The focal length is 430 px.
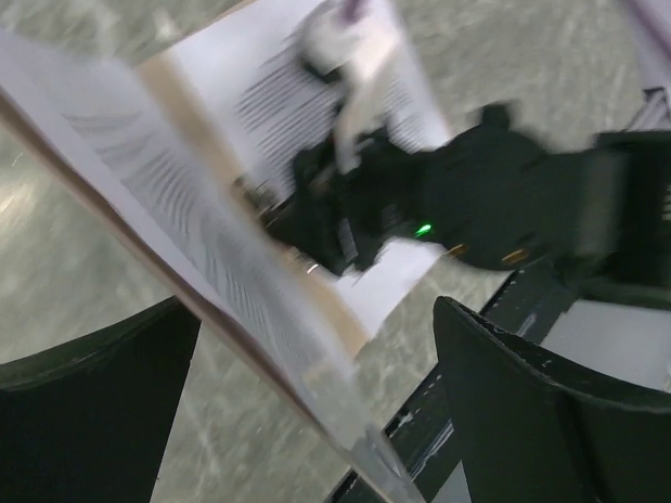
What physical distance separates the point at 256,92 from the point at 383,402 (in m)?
0.330

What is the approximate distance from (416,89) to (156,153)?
0.262 metres

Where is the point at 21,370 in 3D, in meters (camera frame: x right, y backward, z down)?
(-0.058, -0.077, 0.022)

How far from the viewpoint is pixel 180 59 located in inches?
12.16

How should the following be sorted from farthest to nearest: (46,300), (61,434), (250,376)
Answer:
(250,376) > (46,300) > (61,434)

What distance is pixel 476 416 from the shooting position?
0.103 metres

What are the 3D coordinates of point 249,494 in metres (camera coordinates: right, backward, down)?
(-0.077, -0.378, 0.220)

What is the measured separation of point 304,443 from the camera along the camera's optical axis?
403mm

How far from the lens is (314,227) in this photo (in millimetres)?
279

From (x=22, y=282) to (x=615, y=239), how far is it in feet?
1.126

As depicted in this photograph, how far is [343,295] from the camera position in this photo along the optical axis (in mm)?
406

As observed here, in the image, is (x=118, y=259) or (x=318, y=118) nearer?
(x=118, y=259)

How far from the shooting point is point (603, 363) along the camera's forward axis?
69.4 cm

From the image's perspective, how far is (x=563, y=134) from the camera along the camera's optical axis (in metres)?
0.569

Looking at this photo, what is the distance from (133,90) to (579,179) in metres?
0.284

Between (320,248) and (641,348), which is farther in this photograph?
(641,348)

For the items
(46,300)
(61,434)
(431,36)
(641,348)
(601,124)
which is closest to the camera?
(61,434)

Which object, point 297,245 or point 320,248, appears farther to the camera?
point 297,245

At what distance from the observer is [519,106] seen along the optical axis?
0.515 metres

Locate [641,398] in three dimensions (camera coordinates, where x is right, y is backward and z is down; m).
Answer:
(0.046, -0.064, 0.022)

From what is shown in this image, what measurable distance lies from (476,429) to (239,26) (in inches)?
13.10

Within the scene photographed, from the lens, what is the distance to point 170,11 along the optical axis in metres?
0.302

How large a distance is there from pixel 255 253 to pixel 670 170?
0.904 ft
